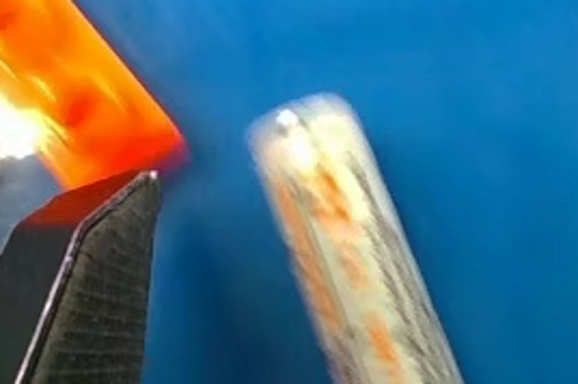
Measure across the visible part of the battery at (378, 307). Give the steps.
Physical size ~ 1.5 cm
Endpoints: (316, 333), (426, 289)
Apparent size = sqrt((426 - 316)**2 + (333 - 289)**2) = 118 px
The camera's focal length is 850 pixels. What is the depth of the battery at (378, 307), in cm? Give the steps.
Depth = focal length * physical size / apparent size = 850 * 1.5 / 118 = 10.8 cm
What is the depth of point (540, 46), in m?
0.132
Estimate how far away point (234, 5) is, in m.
0.131
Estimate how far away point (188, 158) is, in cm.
12.2
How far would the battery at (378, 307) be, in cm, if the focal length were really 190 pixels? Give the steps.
Depth = focal length * physical size / apparent size = 190 * 1.5 / 118 = 2.4 cm
